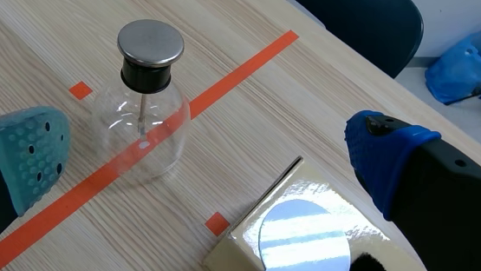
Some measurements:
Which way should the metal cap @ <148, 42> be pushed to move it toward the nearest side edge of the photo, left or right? left
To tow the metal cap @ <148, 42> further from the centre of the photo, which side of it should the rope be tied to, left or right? left
